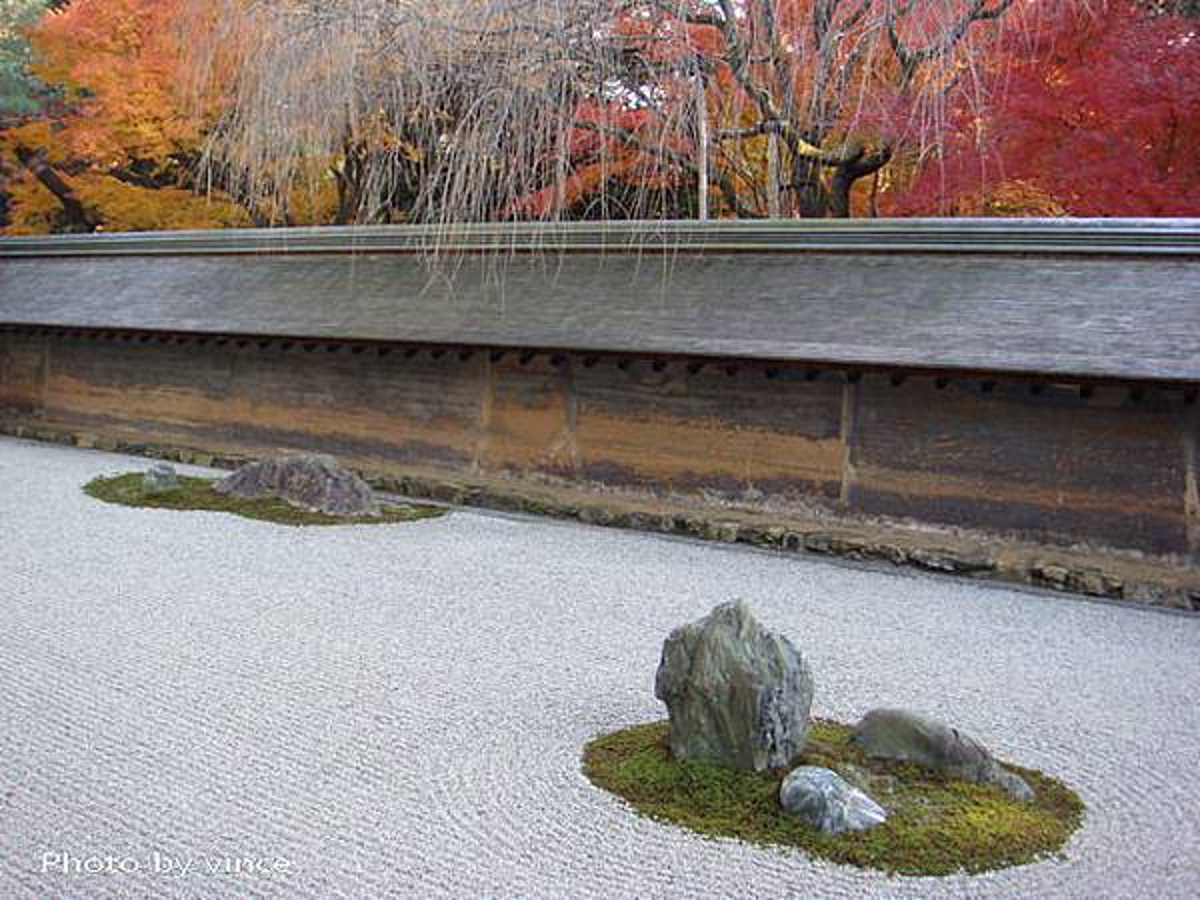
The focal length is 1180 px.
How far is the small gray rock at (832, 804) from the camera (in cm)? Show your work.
Endpoints: (784, 776), (872, 828)
Actual size ~ 27.9 cm
Size in pixels = sqrt((872 - 784)**2 + (828 - 776)**2) = 102 px
Distance = focal length * actual size / size in pixels = 1180 * 27.9 / 102 = 322.8 cm
